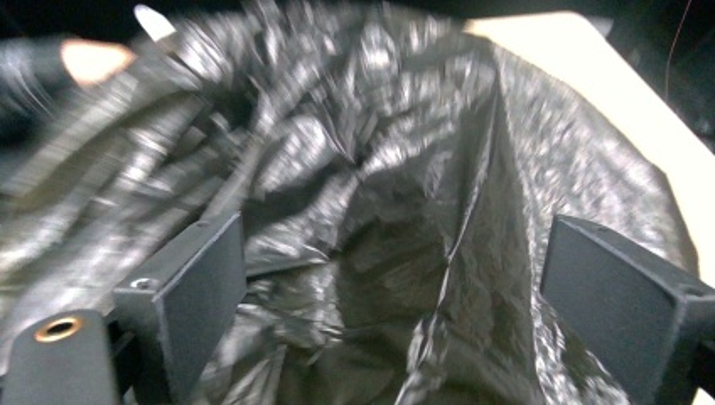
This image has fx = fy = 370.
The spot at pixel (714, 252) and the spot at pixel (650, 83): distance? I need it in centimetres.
approx. 140.8 cm
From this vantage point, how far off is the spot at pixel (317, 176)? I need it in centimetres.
approx. 34.0 cm
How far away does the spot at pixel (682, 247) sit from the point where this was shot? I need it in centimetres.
approx. 33.2 cm
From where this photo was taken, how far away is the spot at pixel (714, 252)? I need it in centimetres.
approx. 33.2 cm
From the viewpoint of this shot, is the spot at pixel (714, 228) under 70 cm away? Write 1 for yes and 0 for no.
1
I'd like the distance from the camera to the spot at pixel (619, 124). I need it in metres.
approx. 0.411 m
